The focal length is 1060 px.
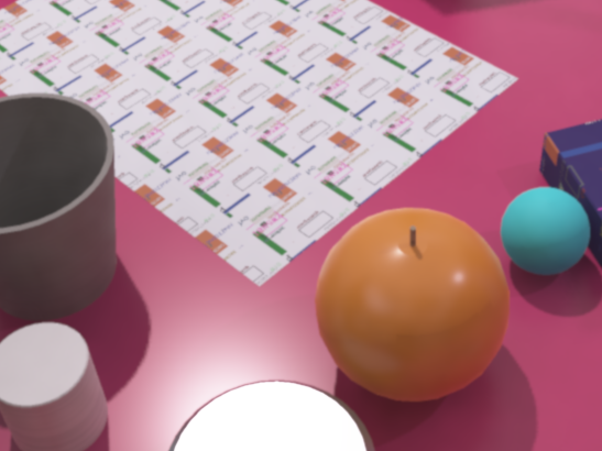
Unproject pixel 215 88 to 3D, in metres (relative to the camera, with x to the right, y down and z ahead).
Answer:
(-0.051, -0.081, 0.631)

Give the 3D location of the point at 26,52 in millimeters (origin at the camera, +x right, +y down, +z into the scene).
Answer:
(-172, -109, 666)

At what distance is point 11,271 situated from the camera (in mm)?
481

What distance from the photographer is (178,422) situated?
47.7 cm

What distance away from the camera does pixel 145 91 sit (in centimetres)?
63.3

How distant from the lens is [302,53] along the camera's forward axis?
648mm

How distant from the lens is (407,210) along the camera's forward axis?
1.501 ft

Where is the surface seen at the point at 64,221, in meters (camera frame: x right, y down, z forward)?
(-0.103, -0.002, 0.464)

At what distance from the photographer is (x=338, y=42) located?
2.143ft

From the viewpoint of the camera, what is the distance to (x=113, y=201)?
0.50 meters

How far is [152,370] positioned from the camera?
49.7cm

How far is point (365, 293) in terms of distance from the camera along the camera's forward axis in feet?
1.41
